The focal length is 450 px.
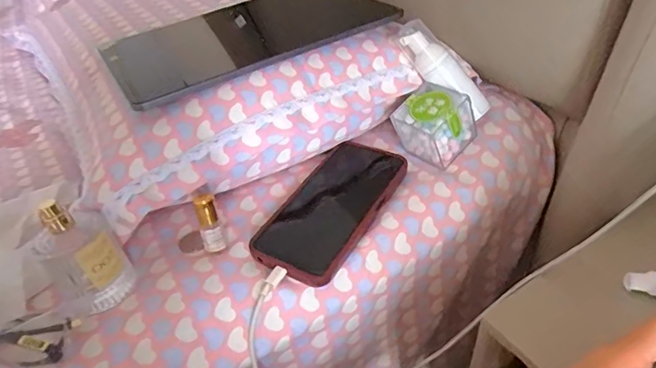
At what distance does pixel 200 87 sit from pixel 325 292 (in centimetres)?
20.9

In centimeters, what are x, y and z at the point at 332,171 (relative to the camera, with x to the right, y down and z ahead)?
(0.5, -1.3, 47.0)

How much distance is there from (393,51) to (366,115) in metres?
0.075

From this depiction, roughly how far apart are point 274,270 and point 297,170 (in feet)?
0.451

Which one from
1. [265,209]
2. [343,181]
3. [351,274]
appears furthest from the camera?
[343,181]

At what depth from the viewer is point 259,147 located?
39.8 cm

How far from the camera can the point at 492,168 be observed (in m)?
0.438

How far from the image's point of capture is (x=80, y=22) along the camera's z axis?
0.624 meters

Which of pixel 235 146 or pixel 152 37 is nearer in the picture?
pixel 235 146

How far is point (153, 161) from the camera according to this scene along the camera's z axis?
37.1 cm

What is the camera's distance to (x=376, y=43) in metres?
0.469

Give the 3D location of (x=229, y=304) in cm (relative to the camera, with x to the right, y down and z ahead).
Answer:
(-7.7, 9.4, 35.1)

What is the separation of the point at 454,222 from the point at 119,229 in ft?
0.953

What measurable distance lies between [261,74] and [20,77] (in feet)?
1.697

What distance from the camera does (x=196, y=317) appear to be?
0.343 meters

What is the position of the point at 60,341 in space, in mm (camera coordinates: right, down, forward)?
(-192, 113, 325)

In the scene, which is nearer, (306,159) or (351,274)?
(351,274)

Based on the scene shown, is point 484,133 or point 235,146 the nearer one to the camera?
point 235,146

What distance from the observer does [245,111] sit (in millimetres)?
402

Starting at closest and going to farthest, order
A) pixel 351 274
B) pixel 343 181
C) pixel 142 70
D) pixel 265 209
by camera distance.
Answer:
1. pixel 351 274
2. pixel 265 209
3. pixel 343 181
4. pixel 142 70

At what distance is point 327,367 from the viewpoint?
40.7 cm

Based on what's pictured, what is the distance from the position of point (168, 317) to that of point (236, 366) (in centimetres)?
6.3

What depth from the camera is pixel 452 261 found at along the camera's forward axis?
0.429 m
